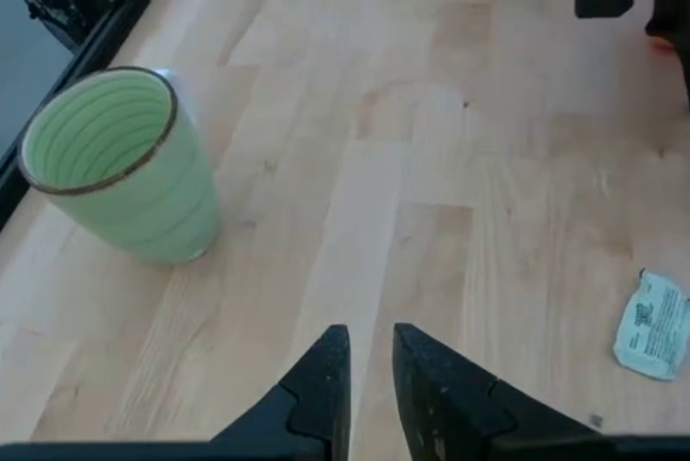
> How far in the gripper's pointing direction does the green mug lie beyond the fingertips? Answer in a sentence.
Ignoring sideways offset, the green mug is ahead of the fingertips along the gripper's pointing direction by 19 cm.
> From the hand camera, give the green mug's vertical offset from the gripper centerline. Answer in a sentence.
On the wrist cam picture, the green mug is away from where the fingers aim, vertically, by 2 cm up.
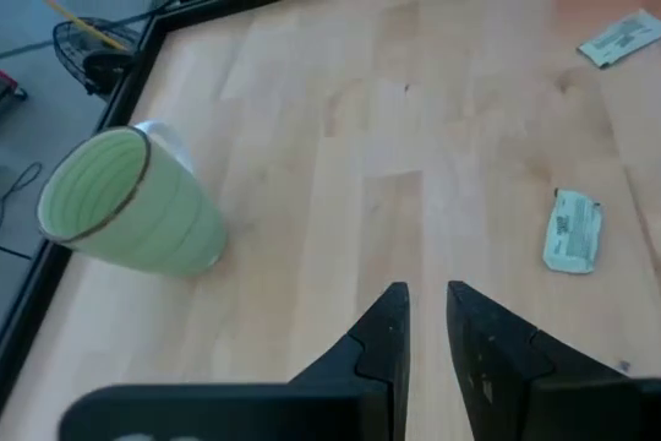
> How far in the gripper's pointing direction does the green mug lie beyond the fingertips? Answer in a sentence.
Ignoring sideways offset, the green mug is ahead of the fingertips along the gripper's pointing direction by 13 cm.
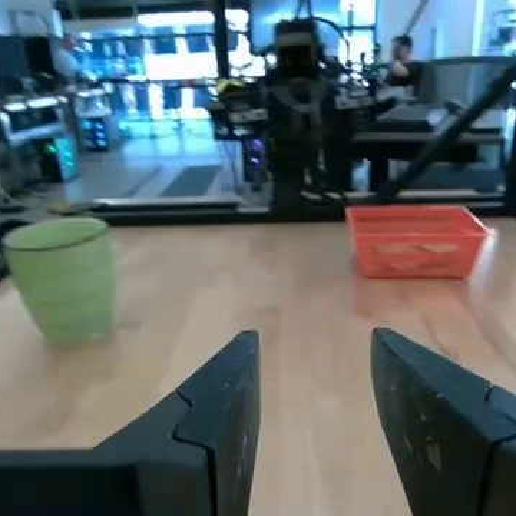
> How far in the gripper's pointing direction does the green mug lie beyond the fingertips? Answer in a sentence.
Ignoring sideways offset, the green mug is ahead of the fingertips along the gripper's pointing direction by 26 cm.
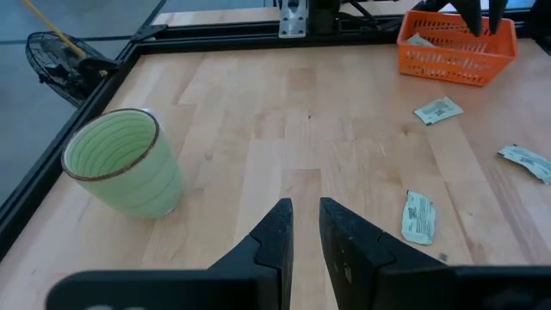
> How far in the gripper's pointing direction does the orange bin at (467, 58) lie beyond the fingertips? Answer in a sentence.
Ignoring sideways offset, the orange bin is ahead of the fingertips along the gripper's pointing direction by 31 cm.
